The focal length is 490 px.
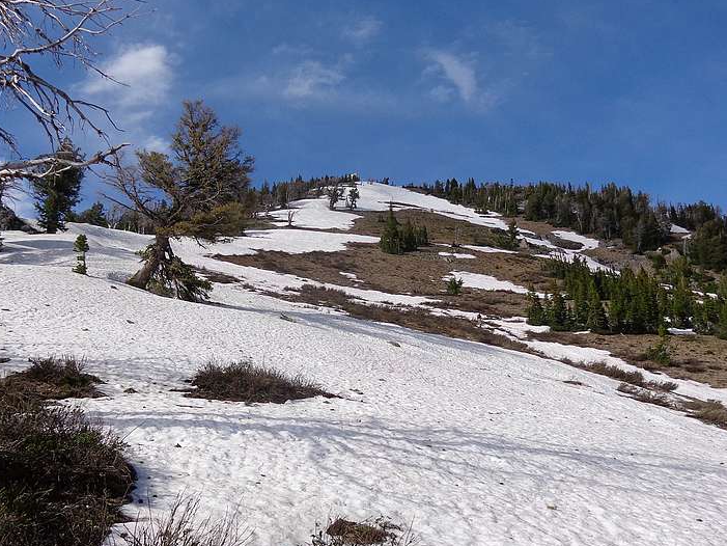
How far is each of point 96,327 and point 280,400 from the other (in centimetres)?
641

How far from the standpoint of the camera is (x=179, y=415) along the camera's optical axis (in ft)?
23.7

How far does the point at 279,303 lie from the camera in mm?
25218

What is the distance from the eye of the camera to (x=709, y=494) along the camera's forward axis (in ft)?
26.9

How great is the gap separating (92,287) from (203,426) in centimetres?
1294

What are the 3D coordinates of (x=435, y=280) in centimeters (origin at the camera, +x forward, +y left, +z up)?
(5147, -725, -98)

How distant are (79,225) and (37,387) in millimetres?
44608

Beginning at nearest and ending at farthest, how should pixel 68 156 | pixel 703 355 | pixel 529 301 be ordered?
pixel 68 156 < pixel 703 355 < pixel 529 301

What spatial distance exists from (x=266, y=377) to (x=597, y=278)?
46.0 metres

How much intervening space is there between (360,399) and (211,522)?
688 cm

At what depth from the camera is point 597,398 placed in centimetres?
1659

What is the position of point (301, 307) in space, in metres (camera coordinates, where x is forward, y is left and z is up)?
(24.92, 3.26, -1.85)

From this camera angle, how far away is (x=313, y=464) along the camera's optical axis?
6176 mm

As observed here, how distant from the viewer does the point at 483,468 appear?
24.3 ft

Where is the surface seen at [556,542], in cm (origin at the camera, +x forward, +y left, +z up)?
(527, -206, -291)

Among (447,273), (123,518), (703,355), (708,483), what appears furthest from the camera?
(447,273)

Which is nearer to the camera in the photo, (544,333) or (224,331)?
(224,331)

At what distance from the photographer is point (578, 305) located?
37.8 metres

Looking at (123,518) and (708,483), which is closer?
(123,518)

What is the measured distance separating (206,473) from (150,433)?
139 cm

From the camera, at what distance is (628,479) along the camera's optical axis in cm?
826

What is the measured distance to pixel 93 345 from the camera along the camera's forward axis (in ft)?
35.7

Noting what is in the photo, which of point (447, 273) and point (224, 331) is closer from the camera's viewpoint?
point (224, 331)
